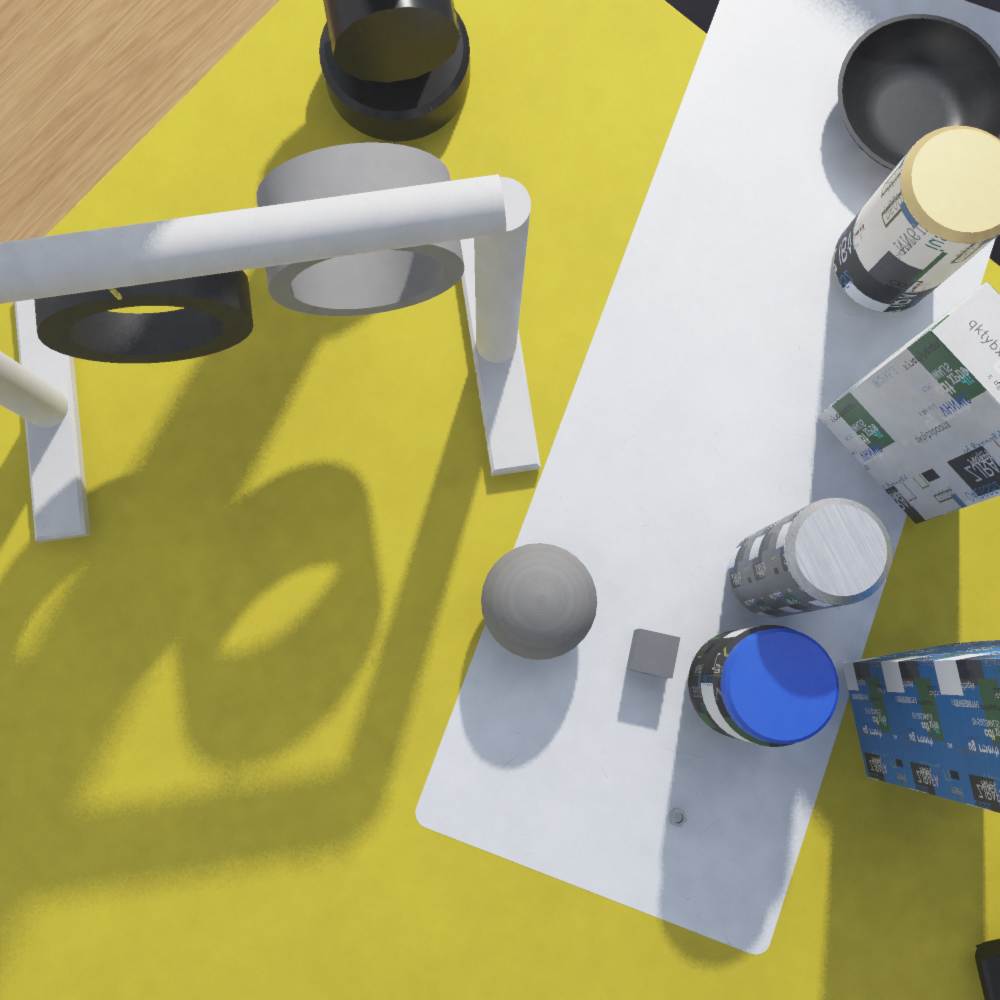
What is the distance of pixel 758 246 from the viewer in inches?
27.50

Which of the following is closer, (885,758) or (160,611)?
(885,758)

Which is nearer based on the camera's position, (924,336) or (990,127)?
(924,336)

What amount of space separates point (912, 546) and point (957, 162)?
0.744 ft

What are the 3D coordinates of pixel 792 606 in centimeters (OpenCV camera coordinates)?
(15.5, 5.7, 58.1)

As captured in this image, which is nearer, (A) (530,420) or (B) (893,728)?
(B) (893,728)

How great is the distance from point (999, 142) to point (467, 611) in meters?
0.392

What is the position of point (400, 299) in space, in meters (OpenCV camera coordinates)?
(-0.052, -0.105, 0.574)

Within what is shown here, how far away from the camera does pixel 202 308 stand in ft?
1.771

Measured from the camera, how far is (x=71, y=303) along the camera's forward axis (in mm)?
514

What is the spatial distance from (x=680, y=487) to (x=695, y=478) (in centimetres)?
1.1

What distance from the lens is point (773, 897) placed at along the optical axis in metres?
0.636

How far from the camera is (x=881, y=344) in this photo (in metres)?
0.690

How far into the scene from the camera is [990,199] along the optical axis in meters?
0.576

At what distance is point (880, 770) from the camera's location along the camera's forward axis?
623mm

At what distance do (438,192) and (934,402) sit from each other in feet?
0.897

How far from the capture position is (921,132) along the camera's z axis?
0.708 meters

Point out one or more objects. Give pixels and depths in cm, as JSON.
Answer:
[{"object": "jar", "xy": [764, 685], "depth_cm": 55.9}]
